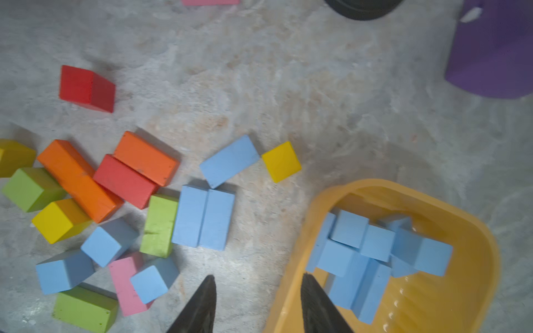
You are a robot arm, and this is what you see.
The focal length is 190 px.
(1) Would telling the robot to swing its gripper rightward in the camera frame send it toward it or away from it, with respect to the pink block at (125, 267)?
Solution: away from it
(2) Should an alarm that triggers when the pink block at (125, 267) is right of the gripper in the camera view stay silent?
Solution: yes
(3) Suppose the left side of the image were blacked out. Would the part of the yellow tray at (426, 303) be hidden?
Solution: no
